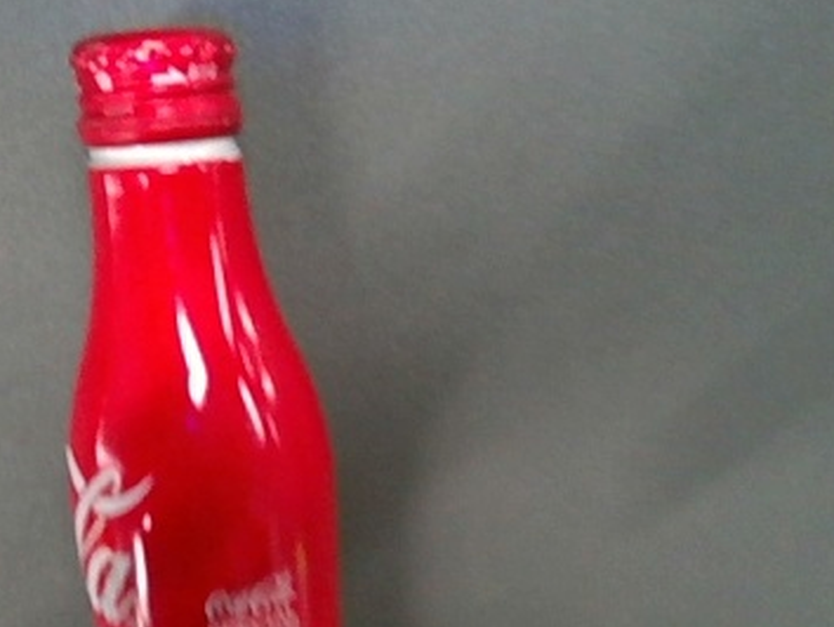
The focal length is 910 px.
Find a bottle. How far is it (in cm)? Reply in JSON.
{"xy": [199, 456], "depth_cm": 14.8}
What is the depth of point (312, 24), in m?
0.175
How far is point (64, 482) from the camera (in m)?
0.204
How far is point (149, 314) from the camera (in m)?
0.148
